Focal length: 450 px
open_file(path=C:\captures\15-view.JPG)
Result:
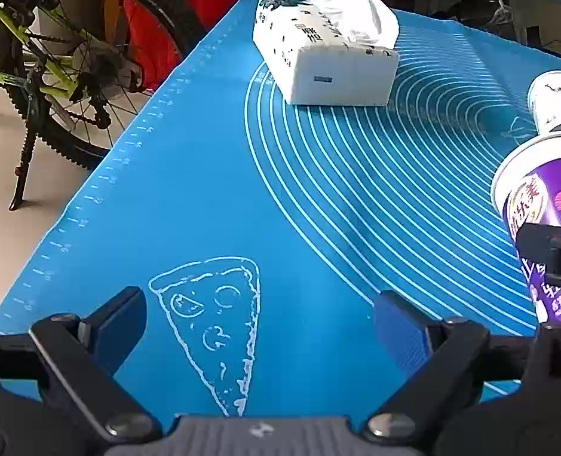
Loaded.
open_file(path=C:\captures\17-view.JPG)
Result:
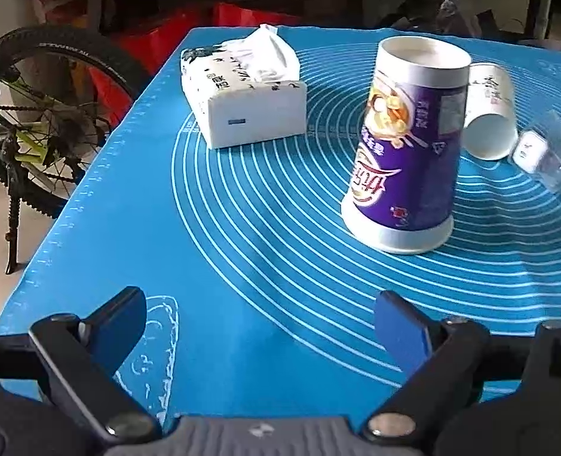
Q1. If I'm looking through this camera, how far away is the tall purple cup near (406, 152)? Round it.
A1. 10 inches.

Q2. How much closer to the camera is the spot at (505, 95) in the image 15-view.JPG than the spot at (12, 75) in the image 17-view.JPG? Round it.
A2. 13 inches.

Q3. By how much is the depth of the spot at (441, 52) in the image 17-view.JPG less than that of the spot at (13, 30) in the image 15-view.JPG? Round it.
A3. 16 inches.

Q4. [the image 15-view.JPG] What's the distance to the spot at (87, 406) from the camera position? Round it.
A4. 3 inches.

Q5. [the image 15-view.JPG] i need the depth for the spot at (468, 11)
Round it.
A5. 41 inches.

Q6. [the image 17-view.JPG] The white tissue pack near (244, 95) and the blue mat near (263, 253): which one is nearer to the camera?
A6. The blue mat.

